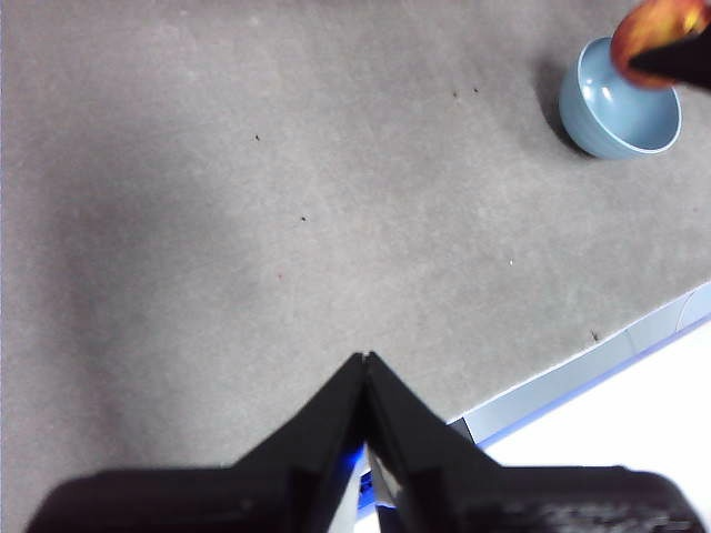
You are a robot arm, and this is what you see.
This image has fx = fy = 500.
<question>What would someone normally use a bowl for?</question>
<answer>Holding food</answer>
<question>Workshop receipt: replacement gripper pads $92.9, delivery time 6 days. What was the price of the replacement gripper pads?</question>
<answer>The replacement gripper pads cost $92.9.</answer>
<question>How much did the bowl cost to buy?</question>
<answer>Can't tell from the photo.</answer>
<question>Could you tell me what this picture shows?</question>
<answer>A dark gripper is seen from above a worn grey surface, with a light blue bowl and a reddish-orange round object at the upper right.</answer>
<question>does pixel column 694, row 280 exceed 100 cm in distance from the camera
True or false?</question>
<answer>false</answer>
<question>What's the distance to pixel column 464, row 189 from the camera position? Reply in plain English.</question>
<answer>43.7 cm from the camera.</answer>
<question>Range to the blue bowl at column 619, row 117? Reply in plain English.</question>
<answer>I'd estimate 50.5 cm.</answer>
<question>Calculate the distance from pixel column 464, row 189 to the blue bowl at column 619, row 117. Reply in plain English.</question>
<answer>19.7 cm</answer>
